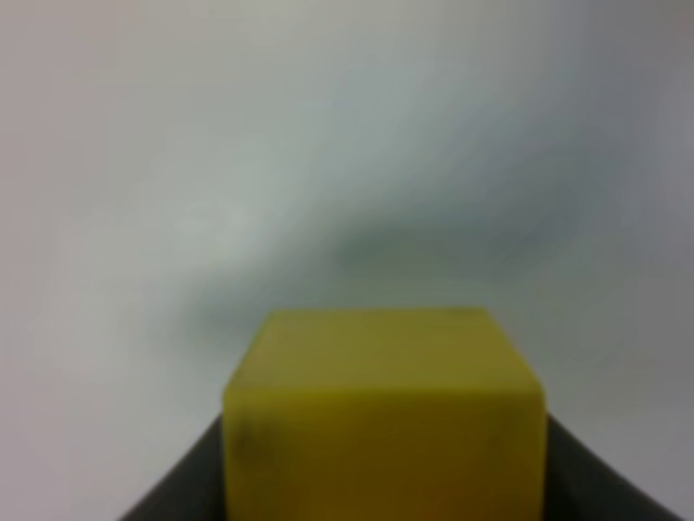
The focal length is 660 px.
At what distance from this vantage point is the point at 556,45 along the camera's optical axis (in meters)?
0.14

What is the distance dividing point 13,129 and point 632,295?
0.461 ft

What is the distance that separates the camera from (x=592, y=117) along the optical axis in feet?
0.46

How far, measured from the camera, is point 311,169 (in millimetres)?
144

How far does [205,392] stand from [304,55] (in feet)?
0.26

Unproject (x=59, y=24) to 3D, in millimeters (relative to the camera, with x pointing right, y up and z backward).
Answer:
(-61, 49, -139)

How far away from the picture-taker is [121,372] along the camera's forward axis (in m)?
0.15

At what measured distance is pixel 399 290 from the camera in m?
0.15

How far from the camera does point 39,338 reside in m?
0.15

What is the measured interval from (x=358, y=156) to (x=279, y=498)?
3.08 inches

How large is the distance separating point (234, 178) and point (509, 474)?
87 mm

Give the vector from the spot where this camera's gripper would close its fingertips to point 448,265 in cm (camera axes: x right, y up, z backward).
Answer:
(2.0, 2.9, -3.0)

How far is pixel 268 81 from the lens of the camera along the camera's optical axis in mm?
140

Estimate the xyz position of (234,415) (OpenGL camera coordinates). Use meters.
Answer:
(-0.015, -0.020, -0.088)

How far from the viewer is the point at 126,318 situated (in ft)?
0.50

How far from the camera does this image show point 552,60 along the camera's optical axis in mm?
139

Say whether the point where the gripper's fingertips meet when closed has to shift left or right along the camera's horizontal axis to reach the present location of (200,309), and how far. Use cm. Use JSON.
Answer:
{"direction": "left", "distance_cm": 3.7}

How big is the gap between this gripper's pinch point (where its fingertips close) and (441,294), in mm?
43

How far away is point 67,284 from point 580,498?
0.378 ft

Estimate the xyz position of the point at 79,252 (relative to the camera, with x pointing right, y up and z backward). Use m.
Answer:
(-0.060, 0.002, -0.149)

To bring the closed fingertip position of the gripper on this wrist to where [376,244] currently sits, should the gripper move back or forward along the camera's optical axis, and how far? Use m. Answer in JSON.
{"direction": "forward", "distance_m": 0.029}
